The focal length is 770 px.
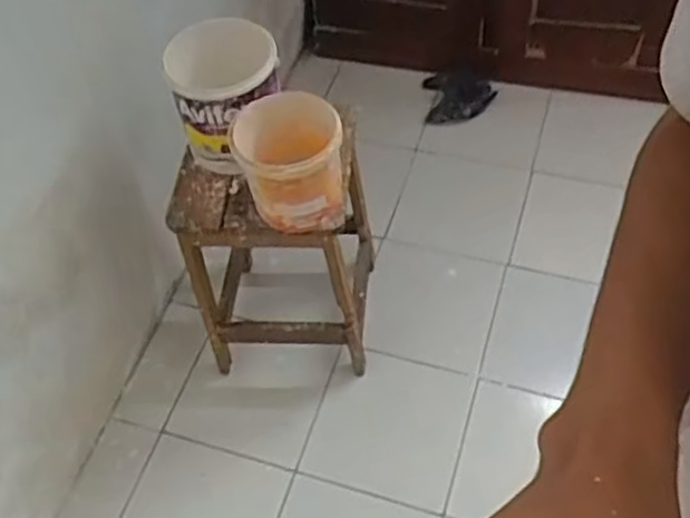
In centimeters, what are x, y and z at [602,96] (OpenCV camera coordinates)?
(71.0, -44.9, 211.4)

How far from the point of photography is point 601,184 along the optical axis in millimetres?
1876

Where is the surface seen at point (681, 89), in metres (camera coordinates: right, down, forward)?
(0.156, -0.078, 0.355)

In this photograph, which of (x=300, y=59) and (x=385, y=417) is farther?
(x=300, y=59)

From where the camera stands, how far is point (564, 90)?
6.981 ft

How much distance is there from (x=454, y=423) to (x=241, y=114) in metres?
0.784

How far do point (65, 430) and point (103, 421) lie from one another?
0.342 feet

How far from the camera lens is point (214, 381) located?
1.642 metres

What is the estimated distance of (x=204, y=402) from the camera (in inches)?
63.70

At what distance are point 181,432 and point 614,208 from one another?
1.123 m

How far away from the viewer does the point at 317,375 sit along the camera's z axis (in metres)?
1.632

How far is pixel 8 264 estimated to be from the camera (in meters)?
1.190

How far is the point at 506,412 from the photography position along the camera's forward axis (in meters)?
1.577

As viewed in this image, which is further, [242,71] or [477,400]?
[477,400]

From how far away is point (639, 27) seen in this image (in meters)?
2.017

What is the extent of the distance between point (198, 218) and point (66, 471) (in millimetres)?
595

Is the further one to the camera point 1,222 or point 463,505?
point 463,505

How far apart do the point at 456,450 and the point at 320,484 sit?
0.917ft

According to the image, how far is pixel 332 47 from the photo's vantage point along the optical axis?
211.6 centimetres

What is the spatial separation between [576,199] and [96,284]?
112.9 centimetres

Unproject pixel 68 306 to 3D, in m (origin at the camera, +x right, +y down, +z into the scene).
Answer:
(-0.503, 0.087, 1.391)

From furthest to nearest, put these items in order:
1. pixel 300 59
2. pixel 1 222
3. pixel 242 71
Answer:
pixel 300 59, pixel 242 71, pixel 1 222

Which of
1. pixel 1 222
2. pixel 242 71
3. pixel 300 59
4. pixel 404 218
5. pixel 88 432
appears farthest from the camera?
pixel 300 59
